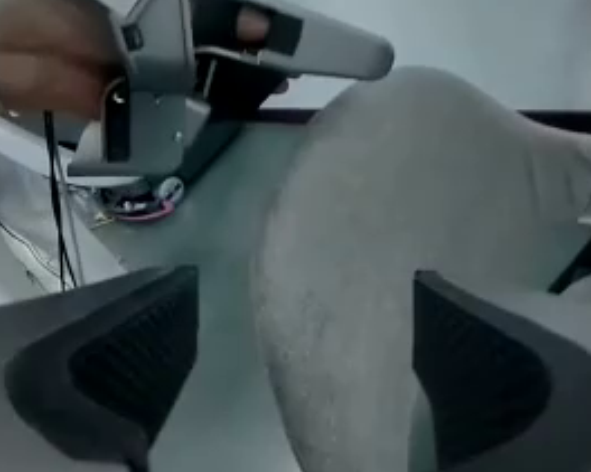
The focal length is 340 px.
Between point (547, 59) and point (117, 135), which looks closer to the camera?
point (117, 135)

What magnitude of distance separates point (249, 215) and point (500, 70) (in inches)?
42.03

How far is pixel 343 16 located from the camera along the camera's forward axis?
1.059 m

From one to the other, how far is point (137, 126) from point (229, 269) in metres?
1.060

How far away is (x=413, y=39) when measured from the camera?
1015 millimetres

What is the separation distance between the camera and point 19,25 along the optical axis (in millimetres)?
102

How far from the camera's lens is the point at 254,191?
137.4cm

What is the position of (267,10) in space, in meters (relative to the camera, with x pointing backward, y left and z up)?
(-0.135, 0.014, 0.106)

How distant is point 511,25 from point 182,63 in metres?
1.179

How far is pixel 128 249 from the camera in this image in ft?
4.428

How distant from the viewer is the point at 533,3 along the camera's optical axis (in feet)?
2.399

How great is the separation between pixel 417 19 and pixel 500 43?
0.303 meters

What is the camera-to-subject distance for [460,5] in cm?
84.6

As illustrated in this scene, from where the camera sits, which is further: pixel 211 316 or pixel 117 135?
pixel 211 316

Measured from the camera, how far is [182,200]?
1.450 meters

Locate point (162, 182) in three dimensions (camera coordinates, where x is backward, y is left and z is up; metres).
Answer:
(-1.346, 0.552, 0.199)

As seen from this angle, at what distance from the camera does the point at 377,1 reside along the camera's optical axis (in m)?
0.955

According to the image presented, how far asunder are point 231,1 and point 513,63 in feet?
3.939

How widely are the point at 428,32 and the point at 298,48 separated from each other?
1.121 metres

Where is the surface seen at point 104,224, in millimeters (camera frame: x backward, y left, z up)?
(-1483, 878, 8)
